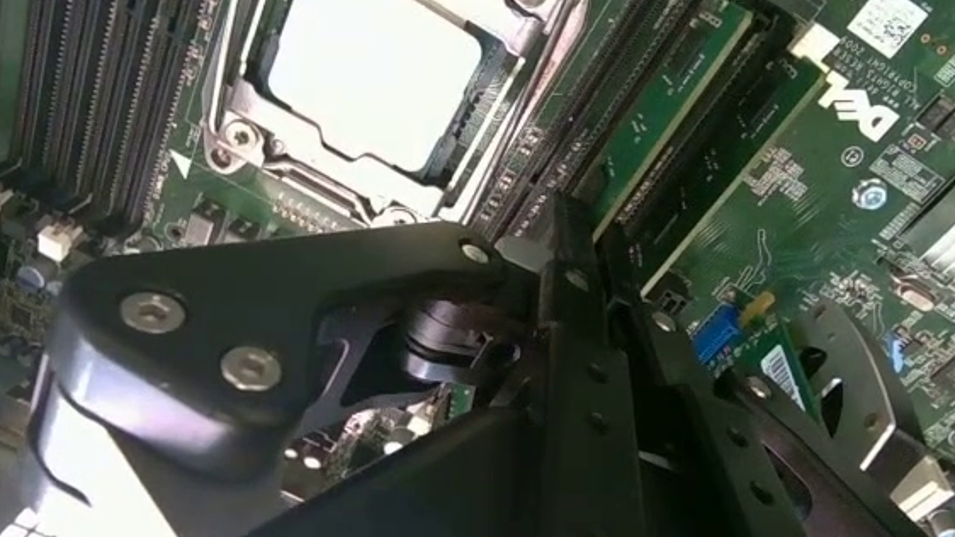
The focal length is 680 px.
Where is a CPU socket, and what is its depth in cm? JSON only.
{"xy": [400, 29], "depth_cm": 15.3}
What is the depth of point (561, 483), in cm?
7.3
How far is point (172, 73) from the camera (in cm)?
16.9
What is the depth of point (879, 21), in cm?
14.8
